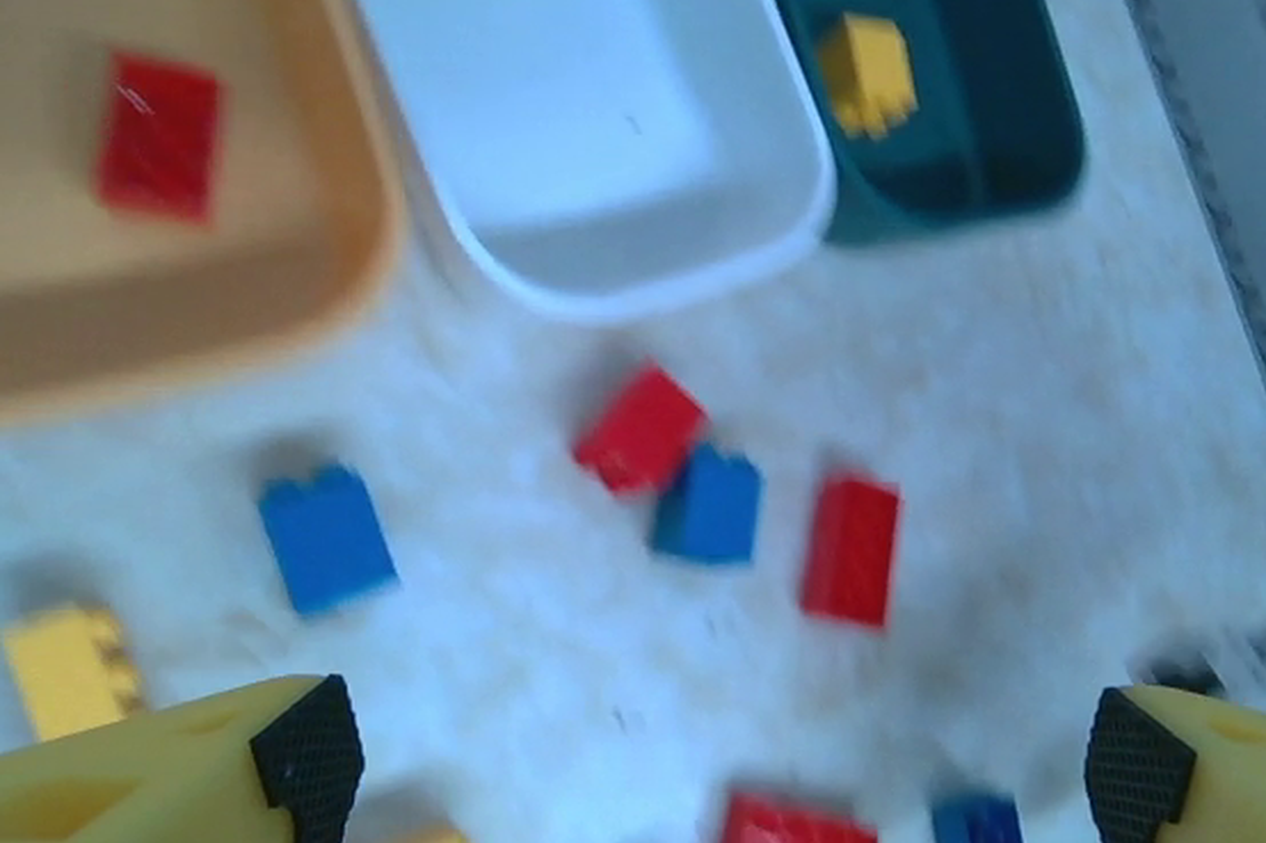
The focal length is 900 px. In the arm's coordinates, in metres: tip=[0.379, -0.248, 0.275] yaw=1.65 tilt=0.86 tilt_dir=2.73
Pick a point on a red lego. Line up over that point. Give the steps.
Red lego: at (161, 135)
Spot straight below the gripper: (362, 671)
Gap right in the image ≈ -0.086 m
Gap up in the image ≈ 0.166 m
Image right, in the arm's axes = (cos(yaw), sin(yaw)) = (cos(1.65), sin(1.65)) = (-0.079, 0.997)
Image up, in the arm's axes = (-sin(yaw), cos(yaw)) = (-0.997, -0.079)
Move = gap right · image right + gap up · image up = -0.086 · (-0.079, 0.997) + 0.166 · (-0.997, -0.079) = (-0.159, -0.099) m
New position = tip + move = (0.379, -0.248) + (-0.159, -0.099) = (0.220, -0.347) m
Distance to move = √((-0.159)² + (-0.099)²) = 0.187 m
Lined up to begin with (within 0.02 m)? 0.187 ≥ 0.02, so no
